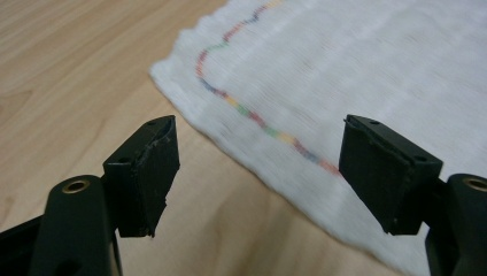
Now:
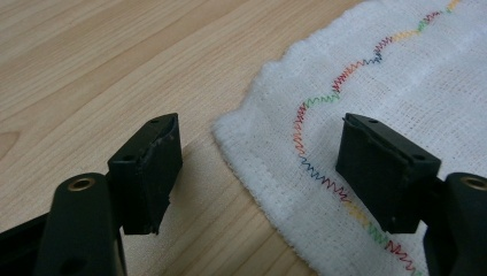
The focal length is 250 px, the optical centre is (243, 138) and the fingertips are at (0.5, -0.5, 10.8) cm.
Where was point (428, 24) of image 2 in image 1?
out of view
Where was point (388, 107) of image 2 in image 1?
[258, 46]
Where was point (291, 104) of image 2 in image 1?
[196, 51]
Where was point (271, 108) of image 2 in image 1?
[184, 55]
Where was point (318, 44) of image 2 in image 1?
[218, 16]
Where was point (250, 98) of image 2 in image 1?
[172, 51]
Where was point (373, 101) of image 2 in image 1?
[249, 44]
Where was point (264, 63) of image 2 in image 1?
[181, 31]
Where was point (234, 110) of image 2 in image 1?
[163, 59]
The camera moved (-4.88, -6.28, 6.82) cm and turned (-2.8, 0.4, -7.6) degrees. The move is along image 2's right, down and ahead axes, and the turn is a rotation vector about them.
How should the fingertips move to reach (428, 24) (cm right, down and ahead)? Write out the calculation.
In image 1: out of view, so can't triangulate
Depth ≈ 14.1 cm
Right of the camera ≈ 10.6 cm
Down from the camera ≈ -6.5 cm
Offset = (right, down, depth) - fingertips = (10.6, -6.5, 14.1) - (0.5, -0.5, 10.8) = (10.1, -6.0, 3.3) cm
Is that point where the fingertips would close? no
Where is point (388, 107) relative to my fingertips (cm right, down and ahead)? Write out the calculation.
In image 1: (258, 46)
Lens distortion: small
Corrected for the turn = (258, 46) rotated by (2.8, -0.4, 7.6) degrees = (270, 35)
Shift in x = 270 - 388 = -118 px
Pixels from centre = 270 - 243 = 27 px
Depth = (focal length · move right - pixels from centre · move ahead) / shift = (250 · (-4.88) - 27 · 6.82) / (-118) = (-1220 - 184.14) / (-118) = -1404.14 / (-118) = 11.9 cm
Right of the camera = (x - centre x) · depth / focal length = (388 - 243) · 11.9 / 250 = 6.9 cm
Down from the camera = (y - centre y) · depth / focal length = (107 - 138) · 11.9 / 250 = -1.5 cm
Offset = (right, down, depth) - fingertips = (6.9, -1.5, 11.9) - (0.5, -0.5, 10.8) = (6.4, -1.0, 1.1) cm
Is that point where the fingertips would close? no
